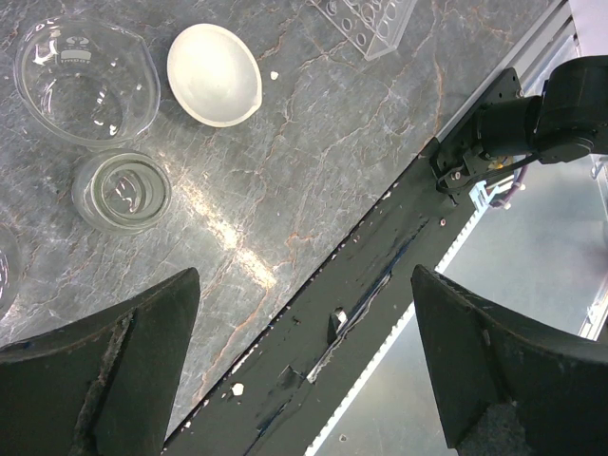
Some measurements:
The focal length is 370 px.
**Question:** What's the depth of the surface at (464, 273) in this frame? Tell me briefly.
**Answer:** From the lens, the surface at (464, 273) is about 0.454 m away.

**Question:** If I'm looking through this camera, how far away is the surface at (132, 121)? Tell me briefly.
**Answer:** In camera coordinates, the surface at (132, 121) has a depth of 0.237 m.

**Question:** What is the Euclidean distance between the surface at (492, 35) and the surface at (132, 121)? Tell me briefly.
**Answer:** The estimated distance from the surface at (132, 121) to the surface at (492, 35) is 0.440 m.

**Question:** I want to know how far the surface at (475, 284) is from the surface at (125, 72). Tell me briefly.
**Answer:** distance from the surface at (475, 284) to the surface at (125, 72) is roughly 0.436 m

